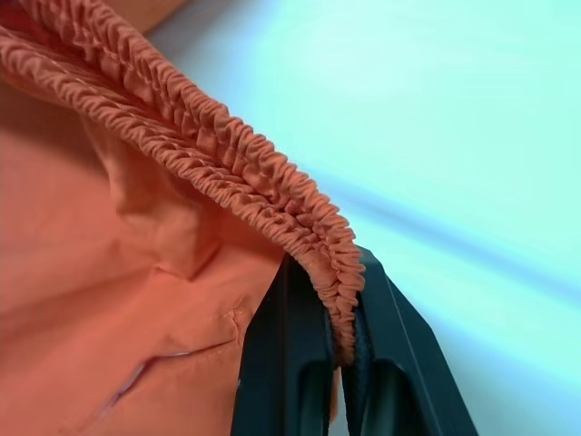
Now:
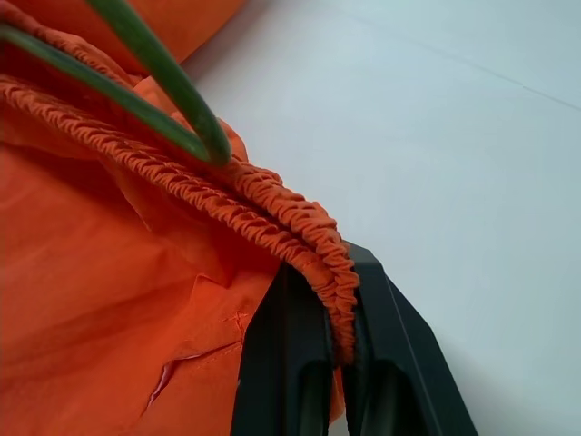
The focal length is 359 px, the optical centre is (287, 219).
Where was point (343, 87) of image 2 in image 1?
[312, 63]
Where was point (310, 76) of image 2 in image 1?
[272, 54]
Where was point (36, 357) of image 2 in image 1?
out of view
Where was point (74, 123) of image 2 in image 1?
moved
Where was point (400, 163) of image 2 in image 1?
[388, 139]
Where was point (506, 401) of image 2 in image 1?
[555, 409]
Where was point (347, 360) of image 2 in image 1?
on the gripper
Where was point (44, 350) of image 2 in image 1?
out of view
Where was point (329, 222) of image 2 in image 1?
moved
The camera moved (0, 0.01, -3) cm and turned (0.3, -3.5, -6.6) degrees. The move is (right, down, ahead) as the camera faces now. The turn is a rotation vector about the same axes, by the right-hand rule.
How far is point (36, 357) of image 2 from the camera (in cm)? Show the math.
Same point in image 1: out of view, so can't triangulate
Depth ≈ 12.2 cm
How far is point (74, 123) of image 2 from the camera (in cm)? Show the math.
Same point in image 1: it moved, so can't triangulate
Depth ≈ 7.2 cm
